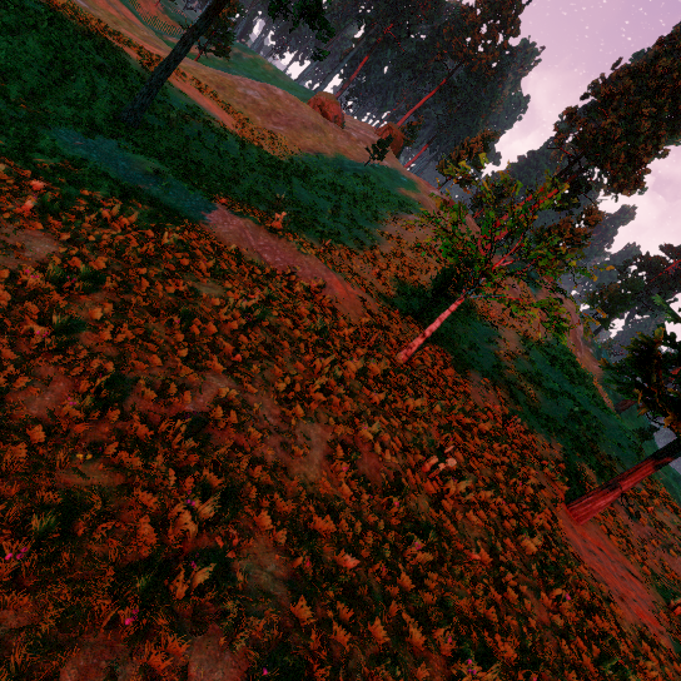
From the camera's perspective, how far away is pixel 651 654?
849 cm

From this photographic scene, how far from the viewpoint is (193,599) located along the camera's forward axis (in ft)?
15.7

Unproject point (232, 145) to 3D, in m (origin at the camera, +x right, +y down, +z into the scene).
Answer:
(-6.73, -12.27, 25.60)

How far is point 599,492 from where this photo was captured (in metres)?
11.6

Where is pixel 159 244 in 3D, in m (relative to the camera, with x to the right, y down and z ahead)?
(-4.92, -2.63, 11.26)

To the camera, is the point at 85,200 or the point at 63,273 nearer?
the point at 63,273

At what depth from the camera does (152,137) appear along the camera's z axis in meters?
20.5

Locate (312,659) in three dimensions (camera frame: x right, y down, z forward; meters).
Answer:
(-0.32, 3.74, 4.73)

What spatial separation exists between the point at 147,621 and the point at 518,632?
6092 mm

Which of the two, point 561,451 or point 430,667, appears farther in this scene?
point 561,451

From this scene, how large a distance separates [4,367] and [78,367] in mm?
857

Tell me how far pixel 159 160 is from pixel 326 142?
1044 inches

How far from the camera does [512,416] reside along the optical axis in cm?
1475

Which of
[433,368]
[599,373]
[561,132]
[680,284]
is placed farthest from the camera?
[680,284]

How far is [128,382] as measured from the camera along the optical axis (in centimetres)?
672

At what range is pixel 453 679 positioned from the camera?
18.1 feet

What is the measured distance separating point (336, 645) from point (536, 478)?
31.1 ft

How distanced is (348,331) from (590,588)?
9.00m

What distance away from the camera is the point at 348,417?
8541mm

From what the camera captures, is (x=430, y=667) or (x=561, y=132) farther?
(x=561, y=132)

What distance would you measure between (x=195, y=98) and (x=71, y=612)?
3295cm

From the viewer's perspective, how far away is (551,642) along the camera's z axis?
6.97m

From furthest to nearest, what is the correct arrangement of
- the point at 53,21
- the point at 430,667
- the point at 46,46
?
the point at 53,21
the point at 46,46
the point at 430,667
